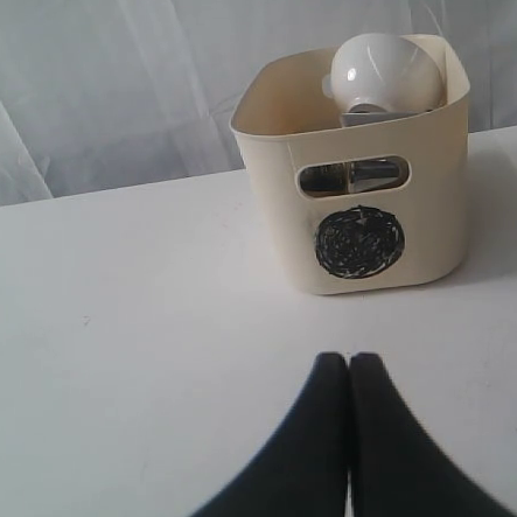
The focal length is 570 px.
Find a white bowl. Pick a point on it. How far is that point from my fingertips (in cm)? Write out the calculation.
Where the fingertips would meet: at (348, 394), depth: about 12.0 cm
White bowl: at (382, 71), depth: about 50.7 cm
Ahead = object depth - fingertip depth = 50.7 - 12.0 = 38.7 cm
Right of the fingertips: about 3.5 cm
Down from the fingertips: about -18.1 cm
Distance = sqrt(ahead^2 + right^2 + down^2) = sqrt(38.7^2 + 3.5^2 + (-18.1)^2) = 42.9 cm
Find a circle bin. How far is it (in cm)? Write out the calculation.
Location: (390, 237)
Edge pixels: (253, 184), (466, 152)
Apparent size = sqrt((466 - 253)^2 + (184 - 152)^2) = 215 px
Physical size: about 15.4 cm
Distance from the camera = focal length * physical size / apparent size = 570 * 15.4 / 215 = 40.8 cm
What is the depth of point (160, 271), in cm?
54.5
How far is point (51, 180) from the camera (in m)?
0.821
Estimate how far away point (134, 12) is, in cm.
70.9
